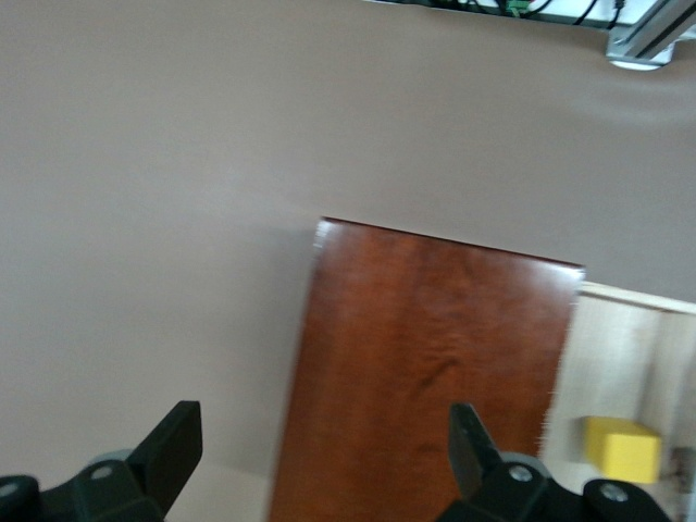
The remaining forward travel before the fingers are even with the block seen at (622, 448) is 24.5 cm.
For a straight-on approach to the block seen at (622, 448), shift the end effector 28.3 cm right and 14.4 cm down.
